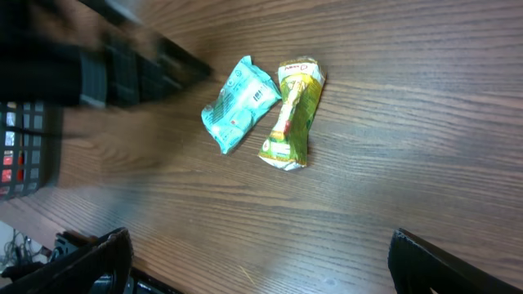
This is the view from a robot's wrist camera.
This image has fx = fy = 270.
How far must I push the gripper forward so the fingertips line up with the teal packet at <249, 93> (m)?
About 0.294 m along the axis.
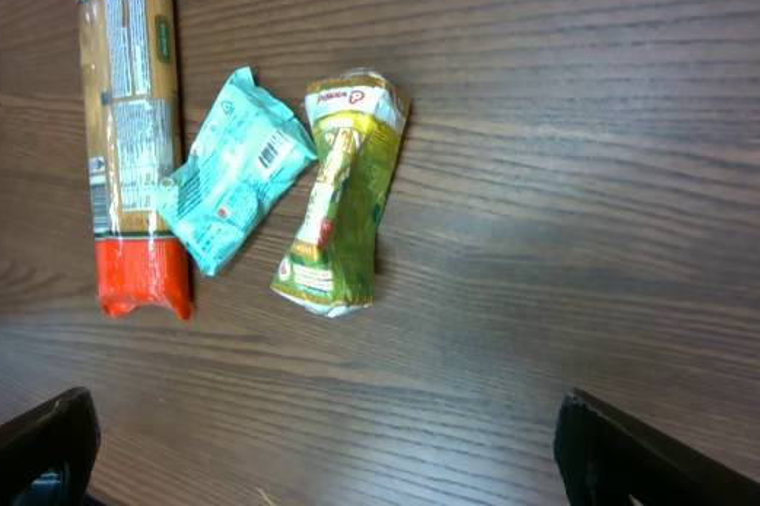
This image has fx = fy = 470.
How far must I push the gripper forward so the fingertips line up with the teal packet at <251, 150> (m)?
About 0.235 m along the axis.
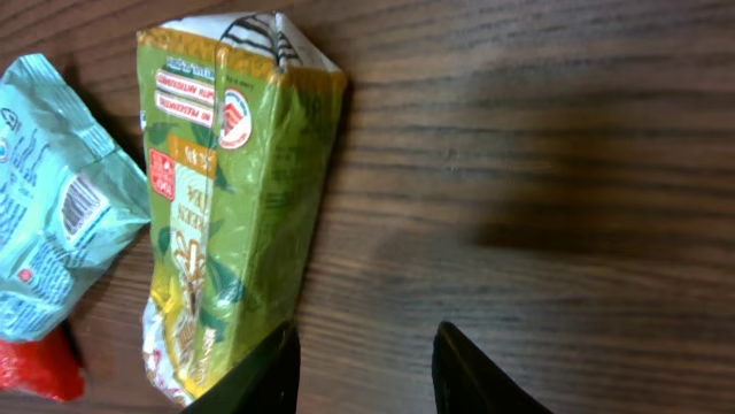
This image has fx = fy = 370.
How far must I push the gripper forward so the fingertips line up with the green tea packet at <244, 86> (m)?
About 0.022 m along the axis.
